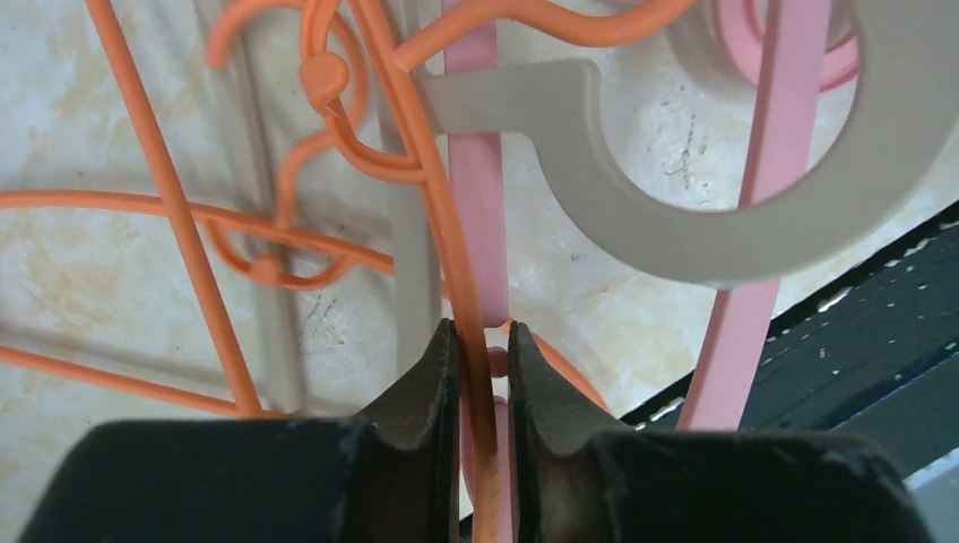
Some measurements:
Q1. In 'from the camera, the beige hook at (701, 243) is on the ___ of the pink bar at (475, 204)', which option is correct, left or right? Format: JSON
A1. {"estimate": "right"}

Q2. If a zoomed-in crop is centered on the beige hook at (701, 243) and I want it on the pink bar at (475, 204) instead, which way do I slide the crop, left or right? Format: JSON
A2. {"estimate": "left"}

